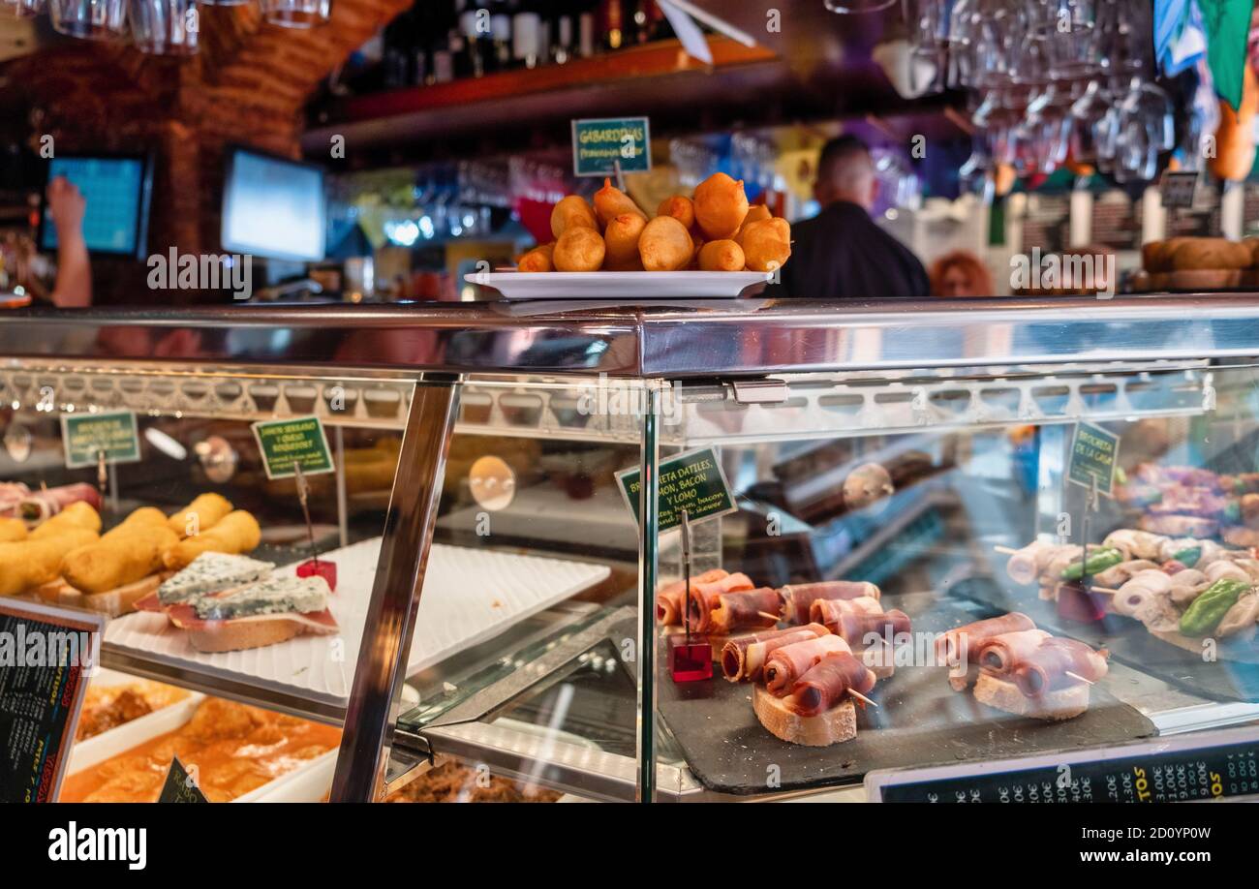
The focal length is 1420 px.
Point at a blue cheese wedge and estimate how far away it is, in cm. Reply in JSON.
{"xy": [265, 598], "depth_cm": 98.3}
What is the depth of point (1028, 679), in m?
0.87
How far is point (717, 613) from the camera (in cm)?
95.8
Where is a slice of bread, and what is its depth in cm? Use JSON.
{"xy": [105, 598], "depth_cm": 103.3}
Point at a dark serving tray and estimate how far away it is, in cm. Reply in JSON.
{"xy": [879, 729], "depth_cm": 84.8}
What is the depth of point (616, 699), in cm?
85.2
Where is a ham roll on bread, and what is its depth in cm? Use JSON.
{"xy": [1037, 675], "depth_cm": 86.8}
